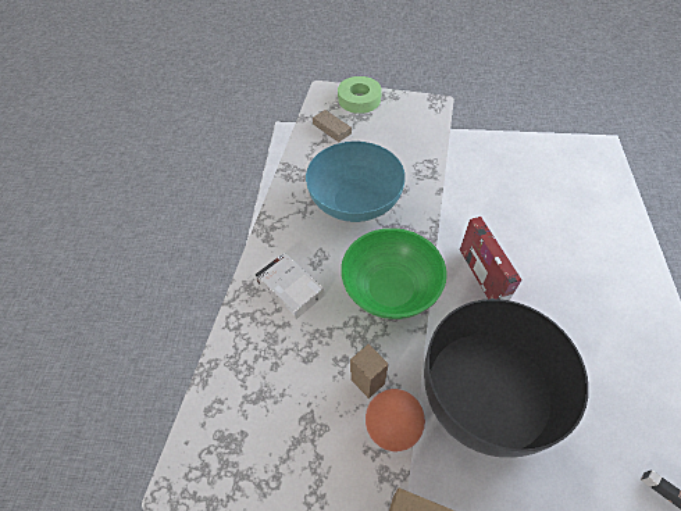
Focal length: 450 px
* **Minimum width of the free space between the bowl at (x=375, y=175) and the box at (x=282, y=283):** 7 cm
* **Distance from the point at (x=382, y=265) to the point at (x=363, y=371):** 17 cm
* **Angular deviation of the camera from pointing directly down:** 35°
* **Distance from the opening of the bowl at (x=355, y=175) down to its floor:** 5 cm
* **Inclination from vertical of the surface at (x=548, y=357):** 12°
